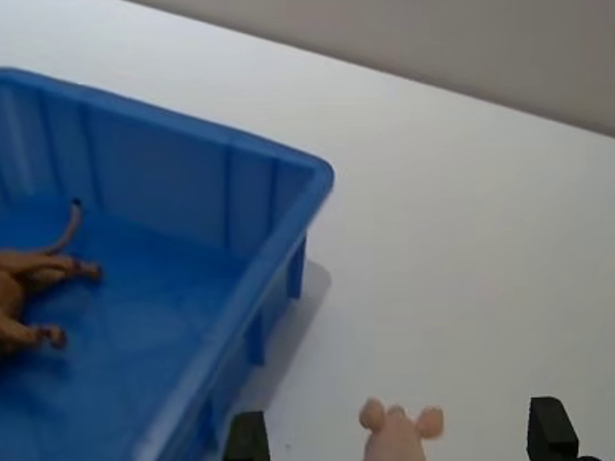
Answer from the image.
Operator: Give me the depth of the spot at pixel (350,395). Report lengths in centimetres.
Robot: about 28.1 cm
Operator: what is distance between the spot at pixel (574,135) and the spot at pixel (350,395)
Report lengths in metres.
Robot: about 0.316 m
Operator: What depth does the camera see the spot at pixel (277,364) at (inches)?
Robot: about 11.4 in
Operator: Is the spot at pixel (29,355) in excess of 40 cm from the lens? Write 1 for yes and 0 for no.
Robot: 0
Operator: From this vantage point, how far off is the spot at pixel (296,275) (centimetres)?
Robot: about 30.7 cm
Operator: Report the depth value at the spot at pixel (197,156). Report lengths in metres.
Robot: about 0.305 m
